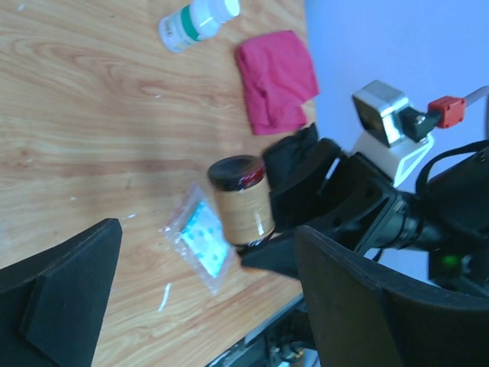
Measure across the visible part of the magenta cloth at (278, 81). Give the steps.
True span: about 18.6 cm
Endpoints: (269, 33), (289, 131)
Span in the image = sqrt((289 - 269)^2 + (131 - 33)^2) = 100 px
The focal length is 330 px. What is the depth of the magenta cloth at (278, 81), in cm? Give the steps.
Distance = focal length * true span / span in the image = 330 * 18.6 / 100 = 61.4 cm
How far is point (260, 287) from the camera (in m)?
0.55
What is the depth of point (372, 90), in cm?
25.7
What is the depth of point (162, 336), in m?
0.38
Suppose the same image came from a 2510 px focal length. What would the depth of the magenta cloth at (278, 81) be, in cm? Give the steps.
Distance = focal length * true span / span in the image = 2510 * 18.6 / 100 = 466.9 cm
